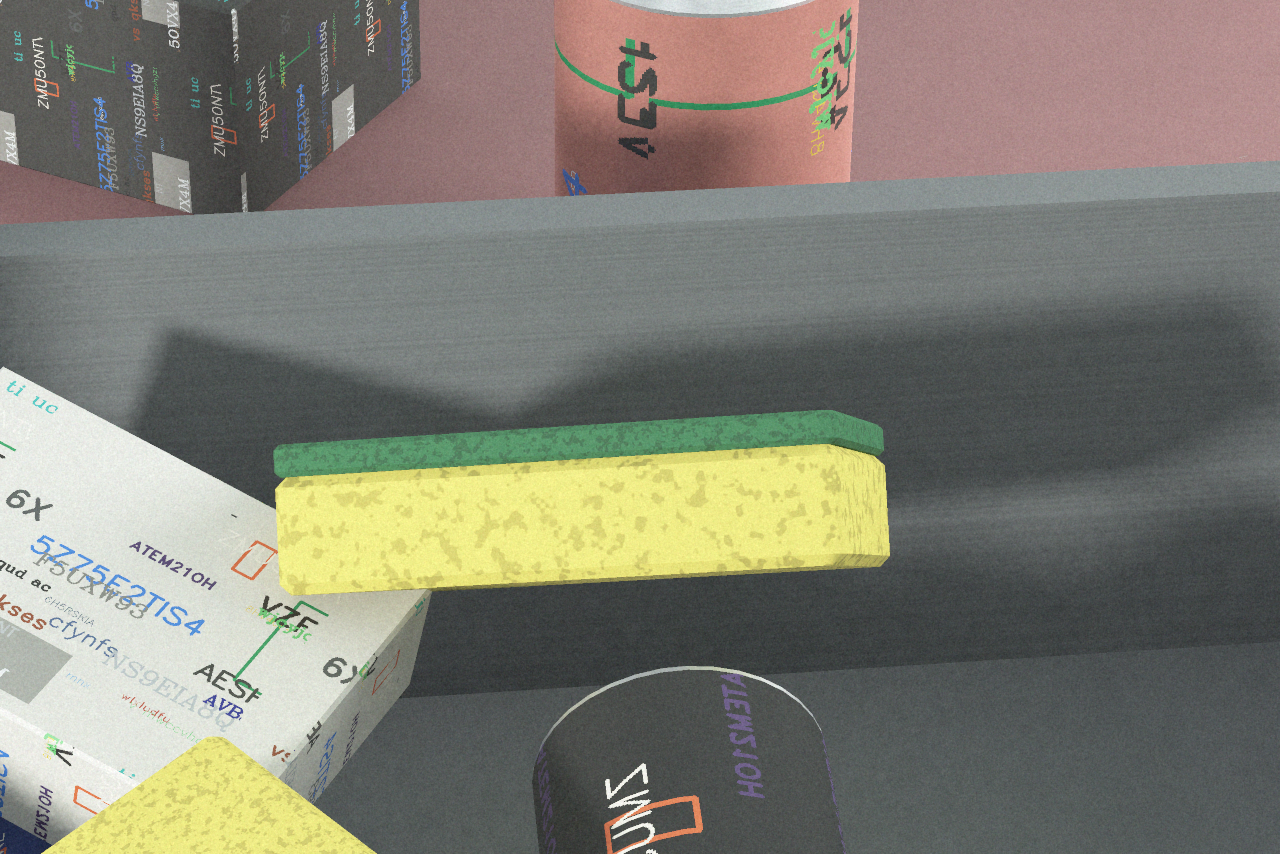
Looking at the sponge located at (582, 504) and the spot at (703, 113), the one further back is the spot at (703, 113).
Looking at the spot at (99, 628) and the spot at (157, 106), the one further back is the spot at (157, 106).
Looking at the spot at (619, 148) and the spot at (337, 405), the one further back is the spot at (619, 148).
Along the camera's viewing axis, the spot at (656, 217) is 0.738 m out.
From where the picture was taken, the spot at (13, 844) is about 0.665 m away.
The segment joining the spot at (99, 628) and the sponge located at (582, 504) has a length of 0.090 m.
Straight-line distance, the spot at (619, 148) to the spot at (13, 844): 0.274 m.
